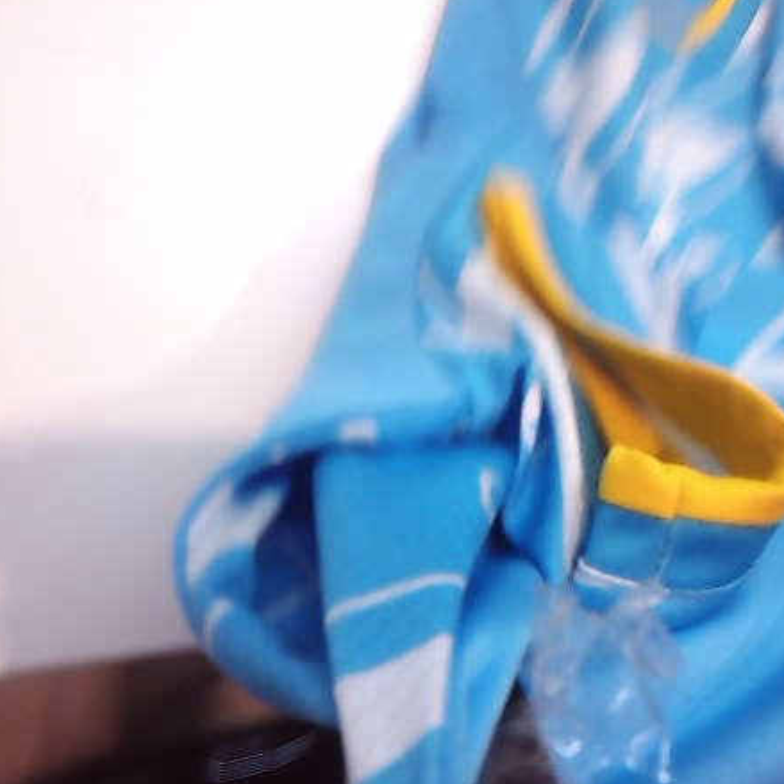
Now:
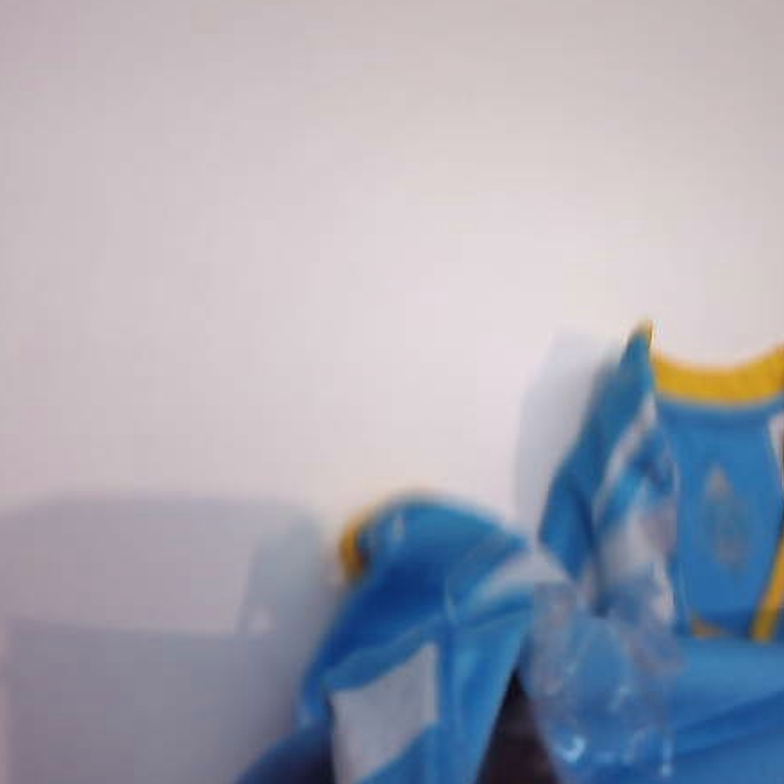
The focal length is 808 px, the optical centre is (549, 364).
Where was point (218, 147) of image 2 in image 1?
out of view
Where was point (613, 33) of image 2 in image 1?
out of view
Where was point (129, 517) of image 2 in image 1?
out of view
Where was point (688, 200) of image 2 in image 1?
out of view
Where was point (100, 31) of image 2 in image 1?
out of view
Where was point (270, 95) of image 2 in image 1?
out of view
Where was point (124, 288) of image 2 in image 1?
out of view
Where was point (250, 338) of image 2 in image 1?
out of view
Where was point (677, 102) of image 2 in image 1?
out of view
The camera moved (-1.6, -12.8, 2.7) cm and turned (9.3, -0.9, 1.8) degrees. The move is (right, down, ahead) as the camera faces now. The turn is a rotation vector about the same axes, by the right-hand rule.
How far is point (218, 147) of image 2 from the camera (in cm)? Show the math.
In image 1: out of view, so can't triangulate
Estimated depth: about 26.6 cm
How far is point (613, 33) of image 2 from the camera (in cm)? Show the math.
In image 1: out of view, so can't triangulate
Estimated depth: about 41.5 cm
